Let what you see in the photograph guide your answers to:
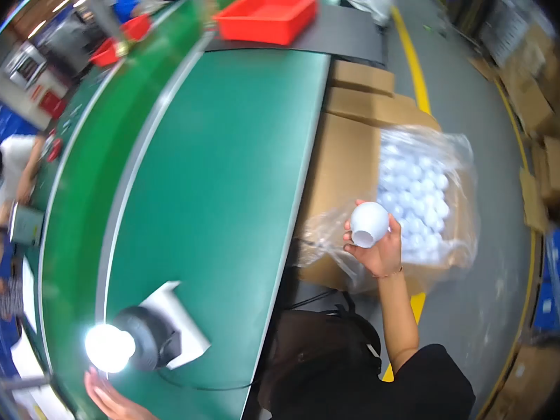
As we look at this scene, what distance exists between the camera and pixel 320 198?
651mm

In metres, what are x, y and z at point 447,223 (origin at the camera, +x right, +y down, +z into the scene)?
(0.635, 0.050, 0.636)

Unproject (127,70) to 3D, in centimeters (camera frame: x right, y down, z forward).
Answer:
(-61.0, -56.1, 56.3)

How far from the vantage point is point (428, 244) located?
634 millimetres

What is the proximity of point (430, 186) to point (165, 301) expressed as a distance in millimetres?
903

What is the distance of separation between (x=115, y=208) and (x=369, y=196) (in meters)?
0.71

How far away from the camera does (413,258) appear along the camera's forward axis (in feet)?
2.02

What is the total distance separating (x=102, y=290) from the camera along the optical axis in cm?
32.4

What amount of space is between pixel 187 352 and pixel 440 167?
98.2cm

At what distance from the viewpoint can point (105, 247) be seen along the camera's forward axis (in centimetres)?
34.7

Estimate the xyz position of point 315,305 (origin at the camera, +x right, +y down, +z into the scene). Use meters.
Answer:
(0.151, 0.408, 0.848)

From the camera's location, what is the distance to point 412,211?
68.9 cm

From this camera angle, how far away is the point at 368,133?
0.72 m

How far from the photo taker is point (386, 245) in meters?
0.32

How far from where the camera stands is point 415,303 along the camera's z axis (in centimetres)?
84.6
